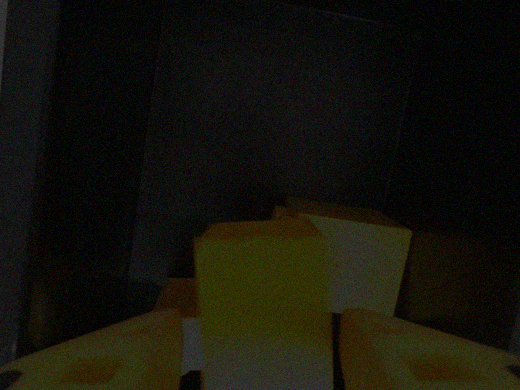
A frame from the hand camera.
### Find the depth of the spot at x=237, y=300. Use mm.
98

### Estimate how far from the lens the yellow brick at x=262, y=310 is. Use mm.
98

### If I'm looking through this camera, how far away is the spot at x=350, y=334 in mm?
85

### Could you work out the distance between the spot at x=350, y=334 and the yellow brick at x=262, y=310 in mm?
23

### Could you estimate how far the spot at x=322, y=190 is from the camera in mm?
151

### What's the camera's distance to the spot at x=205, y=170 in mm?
148

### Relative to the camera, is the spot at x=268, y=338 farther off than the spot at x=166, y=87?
nope

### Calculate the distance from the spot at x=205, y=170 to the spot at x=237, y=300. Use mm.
64

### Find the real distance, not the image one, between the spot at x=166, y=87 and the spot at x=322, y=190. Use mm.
72

